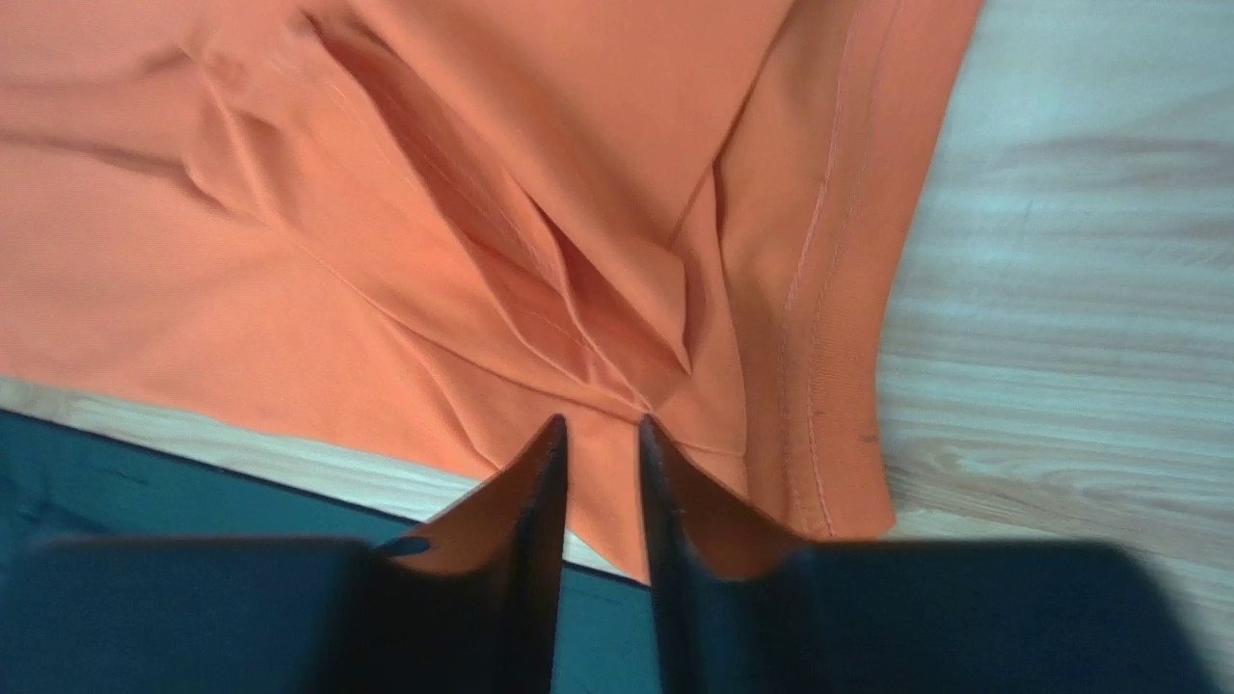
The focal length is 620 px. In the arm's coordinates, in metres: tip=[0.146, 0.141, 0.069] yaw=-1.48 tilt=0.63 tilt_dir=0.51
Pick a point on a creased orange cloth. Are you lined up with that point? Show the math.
Creased orange cloth: pixel (400, 225)
Where the gripper would land if lowered straight down: (650, 356)
Offset right in the picture ≈ -0.089 m
Offset up in the picture ≈ 0.037 m
Picture right, in the arm's axes = (cos(yaw), sin(yaw)) = (cos(-1.48), sin(-1.48)) = (0.091, -0.996)
Picture up, in the arm's axes = (-sin(yaw), cos(yaw)) = (0.996, 0.091)
Move = offset right * picture right + offset up * picture up = -0.089 * (0.091, -0.996) + 0.037 * (0.996, 0.091) = (0.029, 0.092) m
Goal = tip + move = (0.146, 0.141) + (0.029, 0.092) = (0.175, 0.233) m
Distance to move = sqrt(0.029^2 + 0.092^2) = 0.096 m
Lined up (within 0.02 m)? 0.096 >= 0.02, so no
